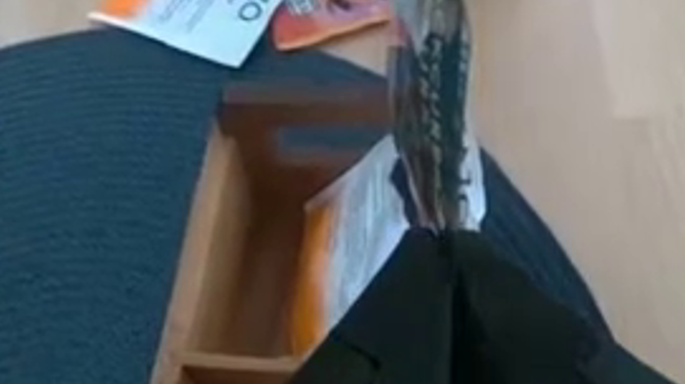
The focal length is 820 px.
Question: If I'm looking through this camera, how far away is the held sachet at column 430, row 26?
Answer: around 4.4 inches

Question: Tell me if the point at column 198, row 339 is nearer to the camera than 19 inches. Reply YES or NO.
Answer: YES

Question: From the viewpoint of this shot, is the point at column 648, row 226 under 20 inches away? Reply YES or NO.
Answer: YES

Question: How far back from the lens is the point at column 317, row 77?
Answer: around 13.3 inches

Question: How much more distant from the viewpoint is the point at column 327, row 16 than the point at column 575, row 165?
Answer: around 2.0 inches

Question: Work out how far the point at column 582, row 382 is from the camera's viewpoint.
Answer: around 2.6 inches

